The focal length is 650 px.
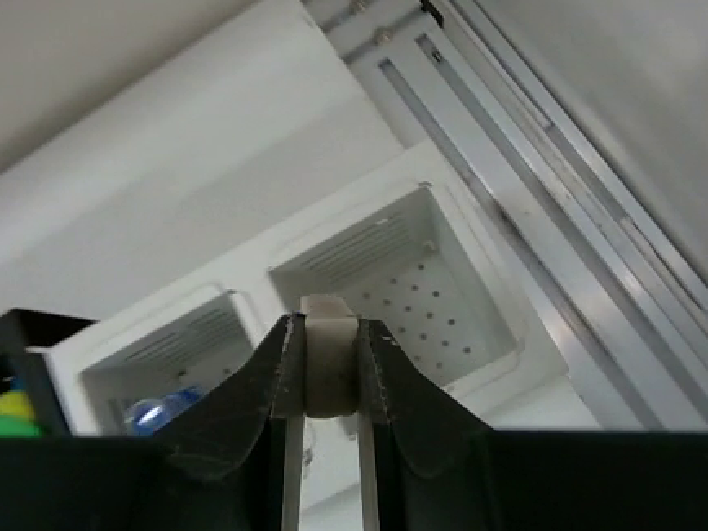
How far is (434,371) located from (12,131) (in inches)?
12.01

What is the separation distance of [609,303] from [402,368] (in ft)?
0.989

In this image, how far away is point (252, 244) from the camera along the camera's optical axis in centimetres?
26.4

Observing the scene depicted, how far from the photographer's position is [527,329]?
0.243m

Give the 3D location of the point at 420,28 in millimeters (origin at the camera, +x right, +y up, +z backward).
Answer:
(44, 157, -423)

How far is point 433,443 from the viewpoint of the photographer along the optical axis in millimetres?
78

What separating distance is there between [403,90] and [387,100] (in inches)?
0.51

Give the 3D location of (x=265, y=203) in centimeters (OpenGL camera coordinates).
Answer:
(-5.5, 3.8, -39.5)

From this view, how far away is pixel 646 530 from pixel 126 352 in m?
0.263

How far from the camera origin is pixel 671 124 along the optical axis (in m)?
0.335

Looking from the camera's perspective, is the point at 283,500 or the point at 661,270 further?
the point at 661,270

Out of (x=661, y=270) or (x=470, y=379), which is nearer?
(x=470, y=379)

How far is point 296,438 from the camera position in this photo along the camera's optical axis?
111 millimetres

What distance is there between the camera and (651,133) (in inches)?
14.10

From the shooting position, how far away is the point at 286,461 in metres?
0.094

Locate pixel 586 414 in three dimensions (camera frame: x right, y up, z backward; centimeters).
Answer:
(12.7, -8.1, -35.7)

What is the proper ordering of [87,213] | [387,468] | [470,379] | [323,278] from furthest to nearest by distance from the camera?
[87,213], [323,278], [470,379], [387,468]

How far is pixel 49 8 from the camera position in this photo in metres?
0.338

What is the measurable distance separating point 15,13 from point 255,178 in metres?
0.159

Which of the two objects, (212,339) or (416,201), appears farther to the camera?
(212,339)

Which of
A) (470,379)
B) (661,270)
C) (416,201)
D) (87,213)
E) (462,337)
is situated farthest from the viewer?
(87,213)

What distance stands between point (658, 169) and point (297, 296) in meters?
0.228

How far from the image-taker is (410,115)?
1.354 feet
